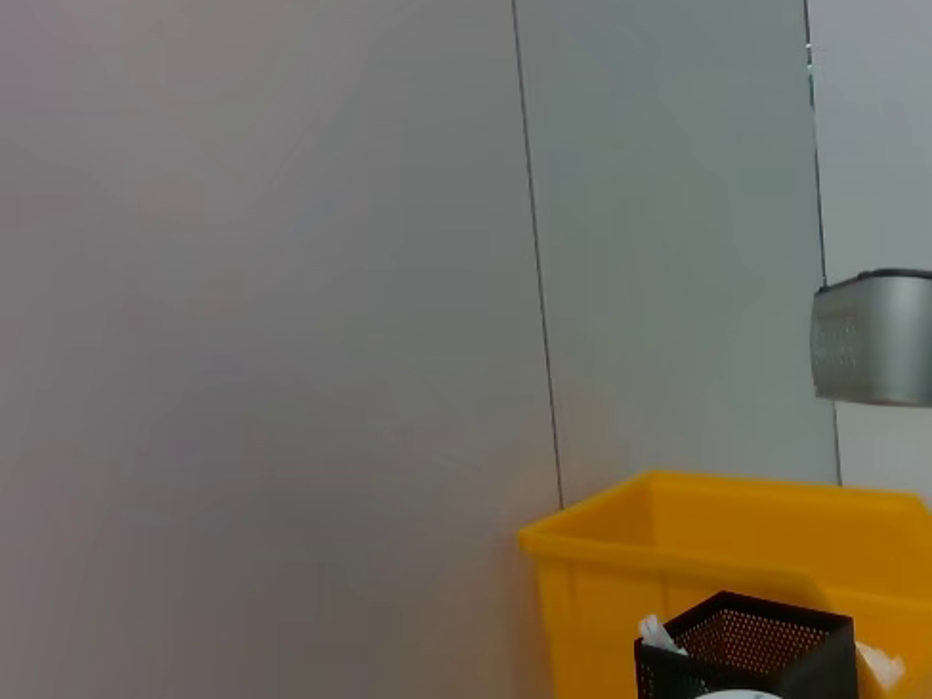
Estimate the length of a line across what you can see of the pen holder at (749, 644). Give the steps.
Actual size ≈ 9.6 cm
Edge pixels: (636, 668), (854, 668)
Size in the image = 854 - 636 = 218 px
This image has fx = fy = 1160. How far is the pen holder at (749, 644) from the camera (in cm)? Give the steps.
Distance from the camera = focal length × actual size / size in the image = 1160 × 9.6 / 218 = 51.1 cm
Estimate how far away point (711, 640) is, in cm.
55.3
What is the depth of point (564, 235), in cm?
71.3
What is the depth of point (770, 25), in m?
0.95
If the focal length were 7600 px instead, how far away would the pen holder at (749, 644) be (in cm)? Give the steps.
Distance from the camera = focal length × actual size / size in the image = 7600 × 9.6 / 218 = 334.7 cm
